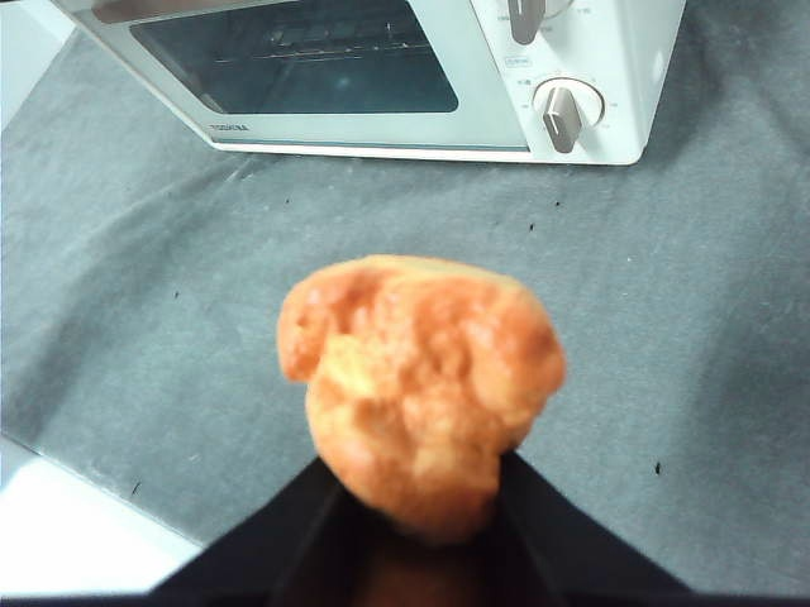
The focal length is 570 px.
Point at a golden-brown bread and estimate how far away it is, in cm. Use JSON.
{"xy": [432, 359], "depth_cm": 8.5}
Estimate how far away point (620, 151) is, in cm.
32.0
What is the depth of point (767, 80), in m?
0.34
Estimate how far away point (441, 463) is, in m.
0.08
